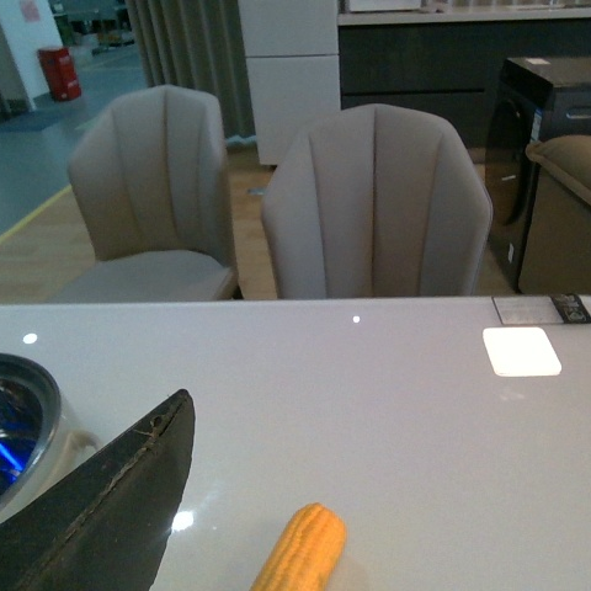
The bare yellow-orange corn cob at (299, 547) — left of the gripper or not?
yes

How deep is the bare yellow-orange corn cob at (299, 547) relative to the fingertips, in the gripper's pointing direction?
15.3 centimeters.

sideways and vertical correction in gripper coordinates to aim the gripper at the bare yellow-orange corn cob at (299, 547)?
5.1 centimeters to the left, then 28.0 centimeters down.

